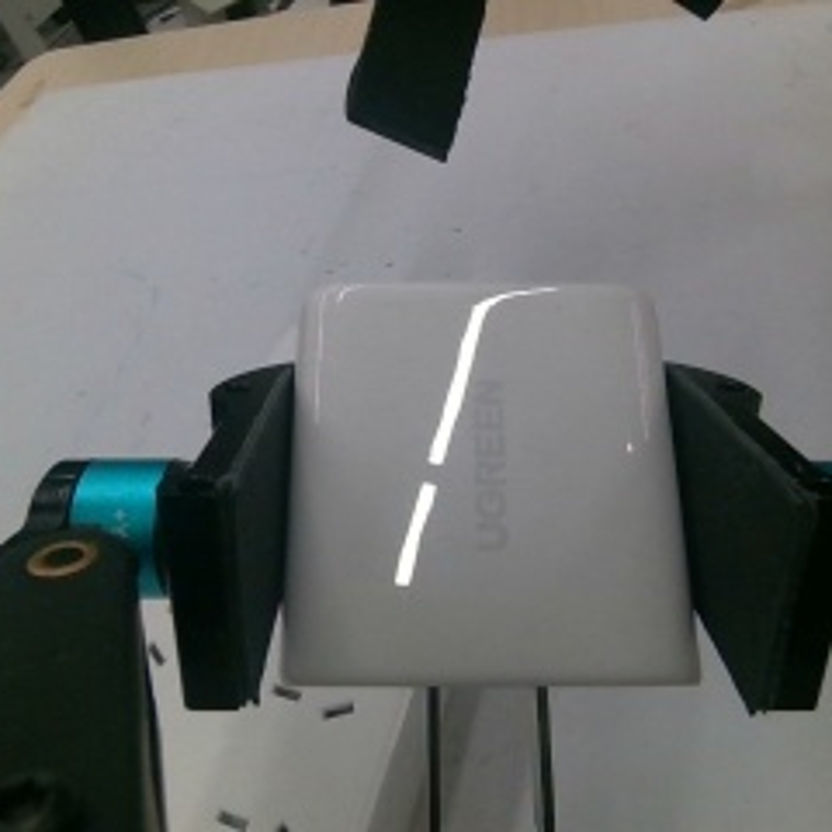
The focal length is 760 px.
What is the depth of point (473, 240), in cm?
31.8
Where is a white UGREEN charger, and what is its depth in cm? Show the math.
Location: (487, 549)
Edge pixels: (292, 485), (674, 485)
Size in pixels = 674 - 292 = 382 px
Physical size ≈ 4.0 cm
Distance = focal length × physical size / size in pixels = 760 × 4.0 / 382 = 8.0 cm
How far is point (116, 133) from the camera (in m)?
0.456
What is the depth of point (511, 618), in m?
0.076
